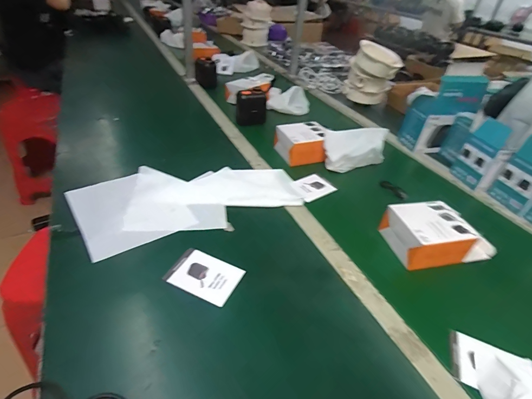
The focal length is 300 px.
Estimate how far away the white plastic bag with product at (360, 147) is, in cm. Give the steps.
Opposite edges: (324, 152), (383, 148)
Physical size ≈ 14.5 cm
Apparent size = √((383 − 324)² + (152 − 148)²) = 59 px
Distance = focal length × physical size ÷ apparent size = 300 × 14.5 ÷ 59 = 73.7 cm
